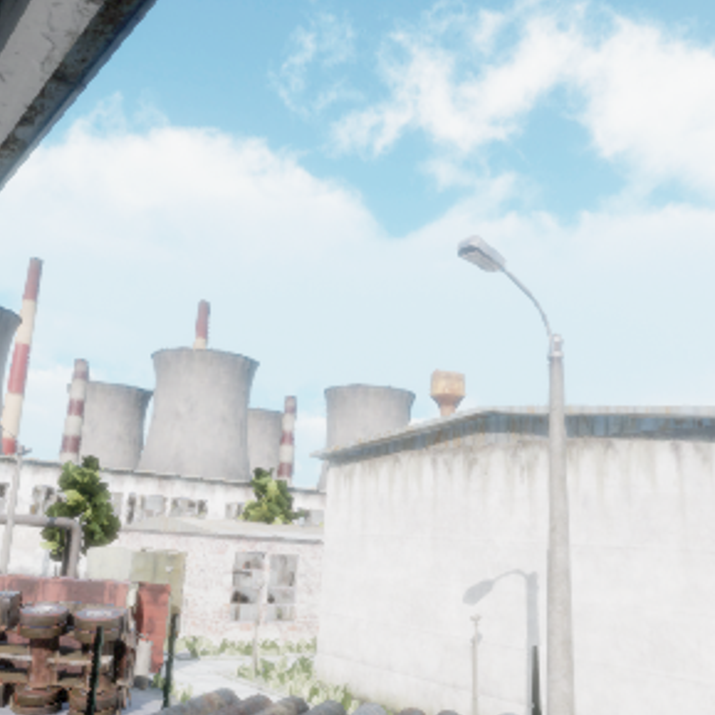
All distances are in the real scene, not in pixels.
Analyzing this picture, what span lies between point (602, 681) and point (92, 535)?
1460 inches

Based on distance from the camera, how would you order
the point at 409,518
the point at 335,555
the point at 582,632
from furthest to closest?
1. the point at 335,555
2. the point at 409,518
3. the point at 582,632

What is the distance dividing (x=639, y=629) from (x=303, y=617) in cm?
2310

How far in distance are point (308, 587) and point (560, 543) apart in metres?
27.2

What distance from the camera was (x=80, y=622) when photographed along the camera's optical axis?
21.2 m

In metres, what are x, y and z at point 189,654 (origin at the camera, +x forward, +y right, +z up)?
(33.33, -7.16, -12.46)

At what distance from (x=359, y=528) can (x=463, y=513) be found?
4884 mm

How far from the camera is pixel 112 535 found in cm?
4925

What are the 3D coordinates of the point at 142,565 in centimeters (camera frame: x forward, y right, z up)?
(3809, -1050, -1003)

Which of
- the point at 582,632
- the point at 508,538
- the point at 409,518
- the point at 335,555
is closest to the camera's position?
the point at 582,632

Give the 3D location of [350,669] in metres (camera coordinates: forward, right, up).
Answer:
(26.31, -0.32, -10.21)

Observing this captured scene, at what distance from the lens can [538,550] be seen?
69.8ft

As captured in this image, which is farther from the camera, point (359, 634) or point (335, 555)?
point (335, 555)

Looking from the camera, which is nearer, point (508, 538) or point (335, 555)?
point (508, 538)

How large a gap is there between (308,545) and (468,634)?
59.2ft

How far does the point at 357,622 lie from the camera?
86.7ft

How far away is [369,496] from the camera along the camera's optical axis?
27.1 metres

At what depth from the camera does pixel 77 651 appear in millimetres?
22331

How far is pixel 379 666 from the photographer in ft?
82.7

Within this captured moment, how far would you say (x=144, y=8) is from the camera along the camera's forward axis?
4596mm

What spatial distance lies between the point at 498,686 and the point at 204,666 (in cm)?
1390

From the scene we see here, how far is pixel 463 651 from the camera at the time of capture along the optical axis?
22.7 meters

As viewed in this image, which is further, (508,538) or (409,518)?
(409,518)
